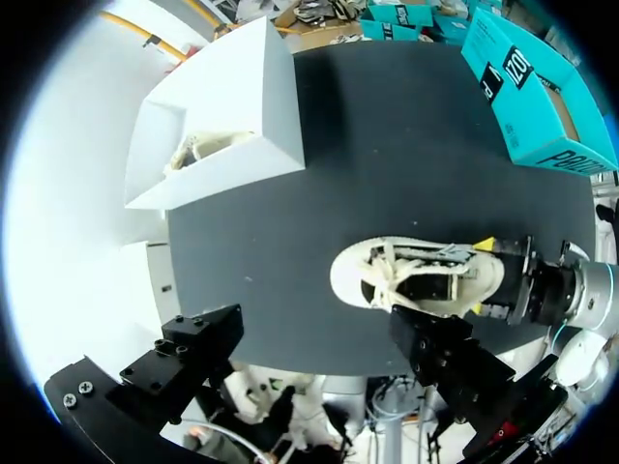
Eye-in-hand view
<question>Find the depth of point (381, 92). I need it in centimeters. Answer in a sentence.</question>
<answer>The range from the camera to point (381, 92) is 28.0 cm.</answer>
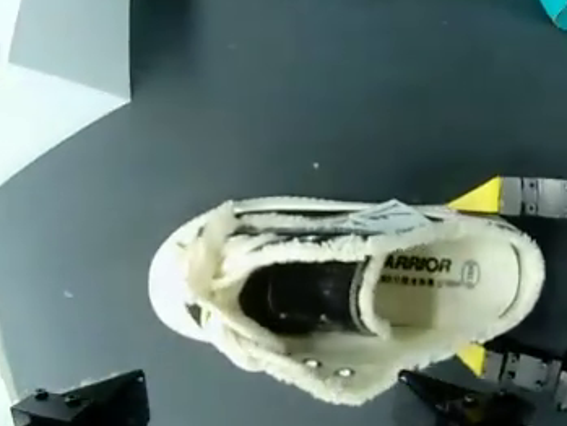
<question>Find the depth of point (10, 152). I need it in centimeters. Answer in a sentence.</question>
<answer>The range from the camera to point (10, 152) is 29.9 cm.</answer>
